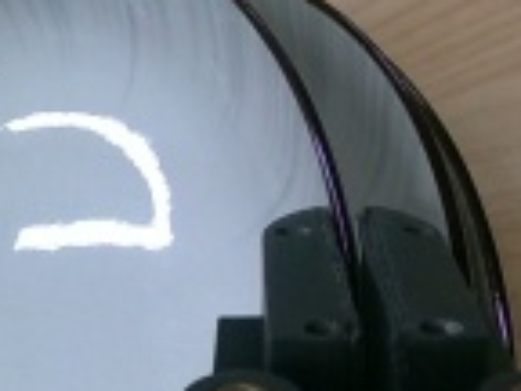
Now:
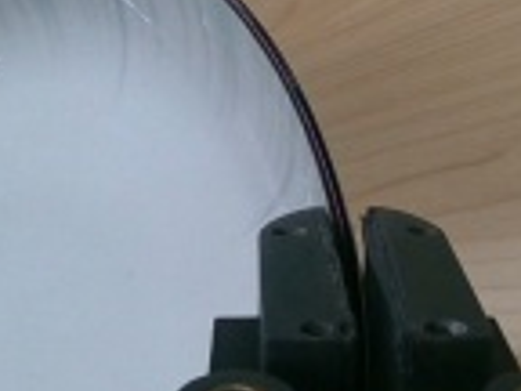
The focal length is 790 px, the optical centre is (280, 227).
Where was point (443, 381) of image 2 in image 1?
on the gripper
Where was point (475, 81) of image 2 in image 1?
out of view
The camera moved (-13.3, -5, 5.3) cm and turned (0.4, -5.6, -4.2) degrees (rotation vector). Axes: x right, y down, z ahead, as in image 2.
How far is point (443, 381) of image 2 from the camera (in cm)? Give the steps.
Match in image 1: it moves with the camera, so can't triangulate
Depth ~ 7.4 cm
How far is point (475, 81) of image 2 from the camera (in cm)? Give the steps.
Match in image 1: out of view, so can't triangulate
Depth ~ 25.2 cm
